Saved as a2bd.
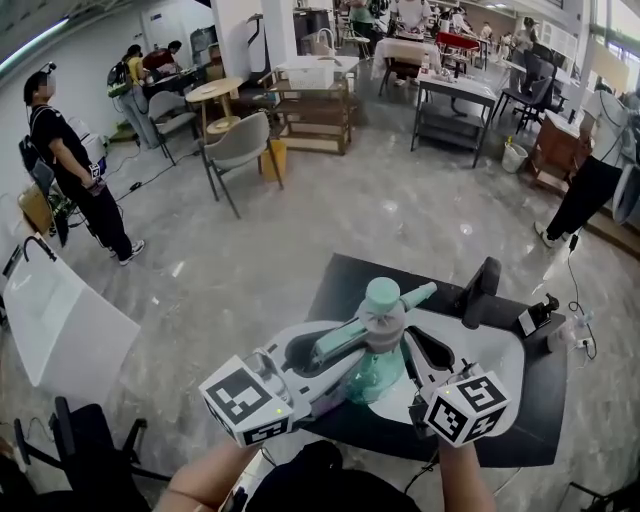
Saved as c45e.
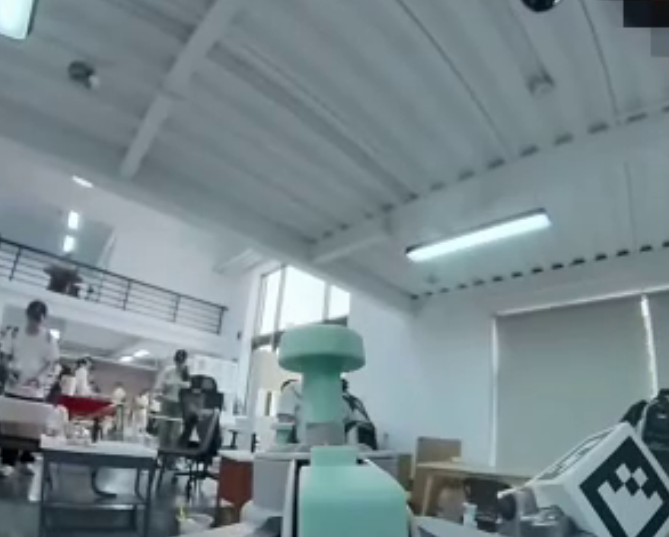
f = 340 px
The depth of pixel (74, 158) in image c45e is 2.20 m.
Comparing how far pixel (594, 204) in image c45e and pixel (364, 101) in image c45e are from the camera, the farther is pixel (594, 204) in image c45e.
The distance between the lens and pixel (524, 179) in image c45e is 2.28 m.
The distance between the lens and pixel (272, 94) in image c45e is 2.05 m.
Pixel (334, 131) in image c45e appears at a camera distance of 2.32 m.
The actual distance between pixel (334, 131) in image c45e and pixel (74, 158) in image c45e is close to 1.88 m.
